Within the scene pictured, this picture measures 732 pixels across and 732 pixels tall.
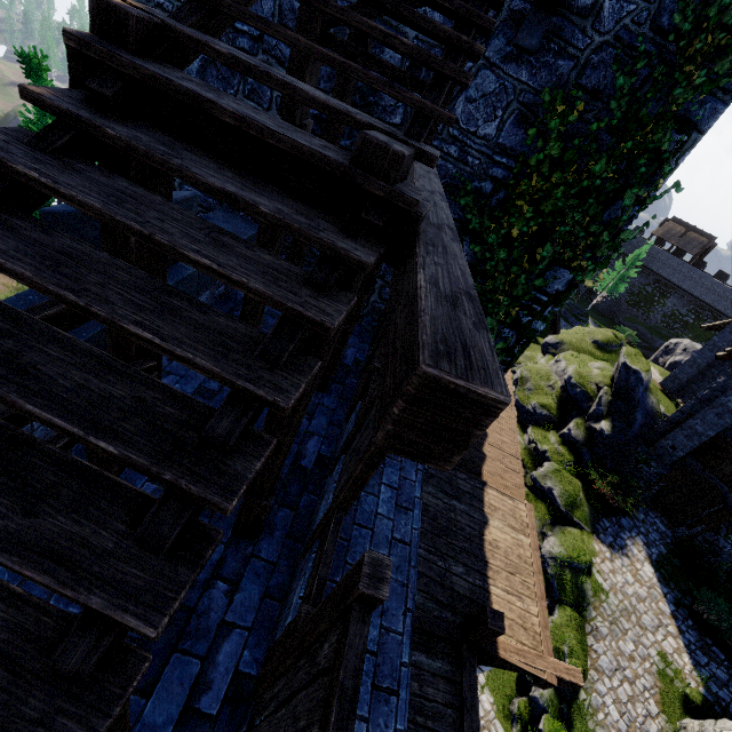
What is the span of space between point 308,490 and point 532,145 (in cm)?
615

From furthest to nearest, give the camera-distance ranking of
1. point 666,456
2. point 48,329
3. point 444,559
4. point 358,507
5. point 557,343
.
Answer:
point 557,343 → point 666,456 → point 444,559 → point 358,507 → point 48,329

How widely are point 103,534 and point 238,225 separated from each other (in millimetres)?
7085

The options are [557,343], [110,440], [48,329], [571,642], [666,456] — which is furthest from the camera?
[557,343]

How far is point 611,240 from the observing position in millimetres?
6203

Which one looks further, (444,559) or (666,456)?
(666,456)

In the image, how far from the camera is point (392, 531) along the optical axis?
3.59 m

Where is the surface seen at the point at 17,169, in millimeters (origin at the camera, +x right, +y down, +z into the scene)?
(-1428, -804, 1501)

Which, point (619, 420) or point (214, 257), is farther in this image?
point (619, 420)

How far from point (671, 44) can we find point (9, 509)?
783cm

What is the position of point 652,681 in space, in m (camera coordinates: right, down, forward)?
(9.60, 10.55, 12.26)

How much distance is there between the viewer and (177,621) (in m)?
3.29

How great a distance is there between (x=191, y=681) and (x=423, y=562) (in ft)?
18.7

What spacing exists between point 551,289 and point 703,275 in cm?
5584

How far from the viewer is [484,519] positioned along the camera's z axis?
928 cm

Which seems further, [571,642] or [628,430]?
[628,430]

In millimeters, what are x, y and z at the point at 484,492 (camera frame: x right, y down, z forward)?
(3229, 3448, 9984)

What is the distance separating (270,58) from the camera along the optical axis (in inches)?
238

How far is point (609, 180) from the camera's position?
225 inches

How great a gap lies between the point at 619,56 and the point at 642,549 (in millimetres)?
18121

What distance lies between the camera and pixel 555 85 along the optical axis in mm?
5172

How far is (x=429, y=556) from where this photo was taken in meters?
7.96

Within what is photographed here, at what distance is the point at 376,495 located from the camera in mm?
3824
